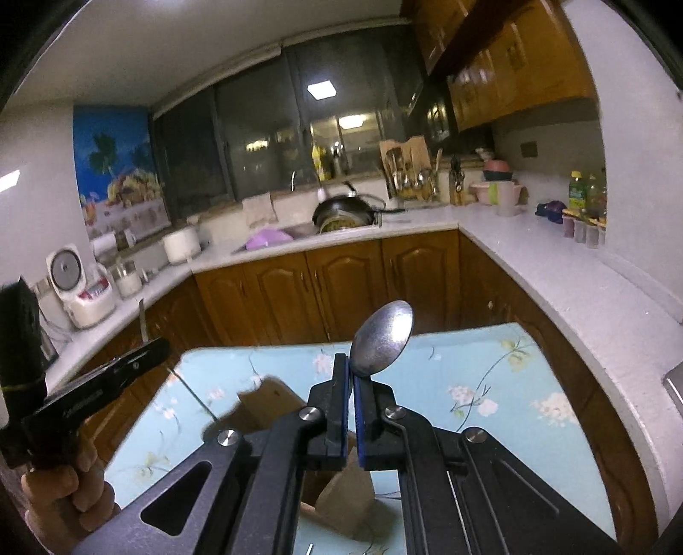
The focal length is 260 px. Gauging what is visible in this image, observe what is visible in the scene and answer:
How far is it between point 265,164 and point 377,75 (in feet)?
3.745

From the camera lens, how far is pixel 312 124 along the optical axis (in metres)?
1.696

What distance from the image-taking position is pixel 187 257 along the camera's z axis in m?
1.491

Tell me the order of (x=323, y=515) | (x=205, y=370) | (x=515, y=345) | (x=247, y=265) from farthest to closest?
(x=247, y=265) > (x=205, y=370) > (x=515, y=345) > (x=323, y=515)

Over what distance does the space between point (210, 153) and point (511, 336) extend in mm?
2321

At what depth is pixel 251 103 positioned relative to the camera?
1.592 meters

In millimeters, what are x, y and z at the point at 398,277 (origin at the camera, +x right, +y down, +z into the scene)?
(235, -66, 1154)

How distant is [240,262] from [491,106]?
143.7 cm

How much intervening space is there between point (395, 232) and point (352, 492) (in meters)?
1.001

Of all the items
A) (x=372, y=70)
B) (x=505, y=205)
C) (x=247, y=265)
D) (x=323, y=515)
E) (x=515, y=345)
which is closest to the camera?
(x=323, y=515)

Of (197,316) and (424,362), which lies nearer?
(424,362)

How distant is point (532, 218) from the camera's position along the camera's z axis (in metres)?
0.873

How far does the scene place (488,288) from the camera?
76.8cm

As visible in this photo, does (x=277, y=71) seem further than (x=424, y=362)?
Yes

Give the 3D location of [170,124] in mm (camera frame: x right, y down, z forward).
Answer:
(-1538, -1476, 1571)

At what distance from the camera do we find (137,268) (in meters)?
1.241

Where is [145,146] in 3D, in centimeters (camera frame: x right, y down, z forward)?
(-168.0, -122.3, 145.9)

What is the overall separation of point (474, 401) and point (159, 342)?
0.366 metres

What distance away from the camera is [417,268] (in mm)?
1116

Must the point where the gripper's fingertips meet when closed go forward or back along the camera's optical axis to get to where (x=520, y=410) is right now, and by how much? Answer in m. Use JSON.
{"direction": "forward", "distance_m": 0.136}

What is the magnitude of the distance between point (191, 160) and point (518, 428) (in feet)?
8.232

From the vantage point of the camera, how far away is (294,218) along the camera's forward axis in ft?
5.801

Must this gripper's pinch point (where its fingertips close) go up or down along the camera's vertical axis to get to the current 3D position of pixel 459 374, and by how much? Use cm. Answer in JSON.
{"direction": "down", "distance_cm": 8.8}

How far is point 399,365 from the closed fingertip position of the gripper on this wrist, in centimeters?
29.9

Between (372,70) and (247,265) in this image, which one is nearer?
(247,265)

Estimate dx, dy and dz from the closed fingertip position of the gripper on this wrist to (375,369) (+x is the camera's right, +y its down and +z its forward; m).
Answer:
(0.011, -0.005, -0.028)

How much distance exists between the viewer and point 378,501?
21.5 cm
